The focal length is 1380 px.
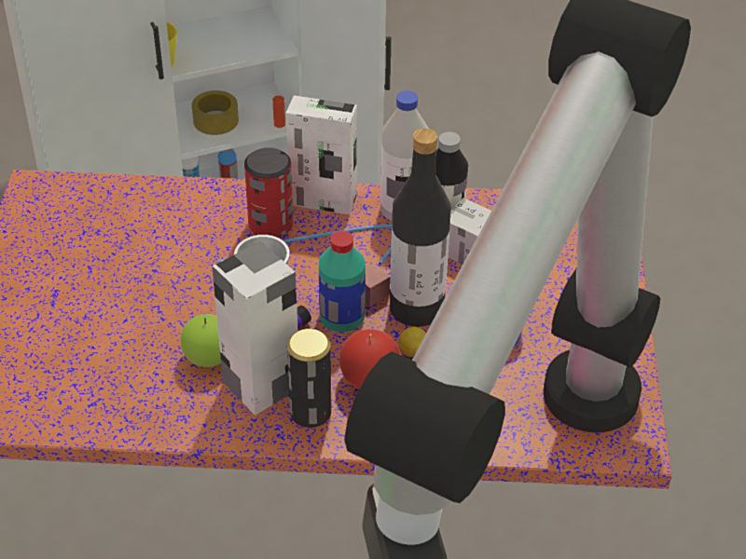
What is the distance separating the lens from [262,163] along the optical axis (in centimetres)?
193.3

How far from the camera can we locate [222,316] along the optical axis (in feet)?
5.573

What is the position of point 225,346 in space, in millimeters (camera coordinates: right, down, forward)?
(-186, 84, 1736)

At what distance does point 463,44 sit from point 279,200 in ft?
6.365

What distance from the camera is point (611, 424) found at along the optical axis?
1.737m

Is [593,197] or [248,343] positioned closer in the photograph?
[593,197]

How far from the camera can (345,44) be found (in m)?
2.814

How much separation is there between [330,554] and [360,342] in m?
0.937

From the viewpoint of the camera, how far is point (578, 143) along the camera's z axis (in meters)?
1.215

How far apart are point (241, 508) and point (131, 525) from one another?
0.211 meters

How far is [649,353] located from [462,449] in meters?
0.815

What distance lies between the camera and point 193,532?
2616 millimetres

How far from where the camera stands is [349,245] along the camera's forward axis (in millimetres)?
1784

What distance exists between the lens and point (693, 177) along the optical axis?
338.3 cm

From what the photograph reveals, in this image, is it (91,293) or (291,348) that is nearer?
(291,348)

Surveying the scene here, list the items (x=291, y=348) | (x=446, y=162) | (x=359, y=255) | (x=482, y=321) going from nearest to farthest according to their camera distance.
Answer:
(x=482, y=321) < (x=291, y=348) < (x=359, y=255) < (x=446, y=162)

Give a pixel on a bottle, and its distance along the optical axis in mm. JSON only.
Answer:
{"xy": [341, 284], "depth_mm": 1806}

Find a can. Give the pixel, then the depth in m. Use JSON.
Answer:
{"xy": [310, 377], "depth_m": 1.677}

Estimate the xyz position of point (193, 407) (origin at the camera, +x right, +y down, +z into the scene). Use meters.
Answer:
(-0.231, 0.165, 1.771)
